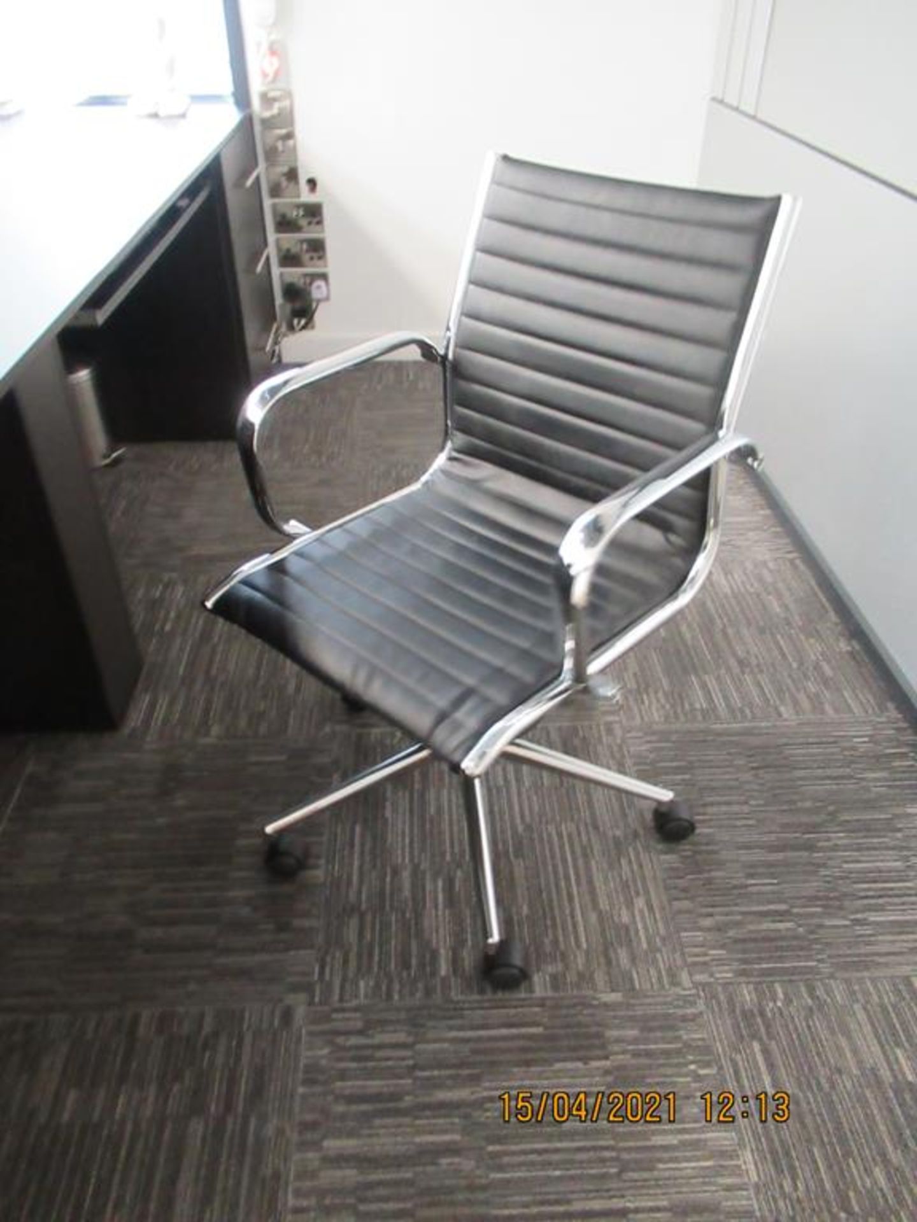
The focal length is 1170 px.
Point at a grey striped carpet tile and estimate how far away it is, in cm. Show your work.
Position in the image: (539, 884)
Opposite edges: (323, 891), (660, 876)
Size in pixels = √((660 − 323)² + (891 − 876)²) = 337 px
Real size ≈ 52.2 cm
Distance from the camera = focal length × real size / size in pixels = 1170 × 52.2 / 337 = 181.2 cm
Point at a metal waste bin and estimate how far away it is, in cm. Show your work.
Position in the image: (91, 418)
Opposite edges: (76, 369), (104, 466)
Size in pixels = √((104 − 76)² + (466 − 369)²) = 101 px
Real size ≈ 23.6 cm
Distance from the camera = focal length × real size / size in pixels = 1170 × 23.6 / 101 = 273.4 cm
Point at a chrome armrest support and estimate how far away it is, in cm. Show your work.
Position in the image: (612, 520)
Opposite edges: (566, 667), (730, 433)
Size in pixels = √((730 − 566)² + (667 − 433)²) = 286 px
Real size ≈ 33.5 cm
Distance from the camera = focal length × real size / size in pixels = 1170 × 33.5 / 286 = 137.0 cm
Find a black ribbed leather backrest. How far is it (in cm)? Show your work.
Position in the image: (602, 325)
Opposite edges: (532, 475), (668, 189)
Size in pixels = √((668 − 532)² + (475 − 189)²) = 317 px
Real size ≈ 44.1 cm
Distance from the camera = focal length × real size / size in pixels = 1170 × 44.1 / 317 = 162.8 cm
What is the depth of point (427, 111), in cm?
301.5
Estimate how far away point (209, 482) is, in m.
2.822
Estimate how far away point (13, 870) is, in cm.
184.3
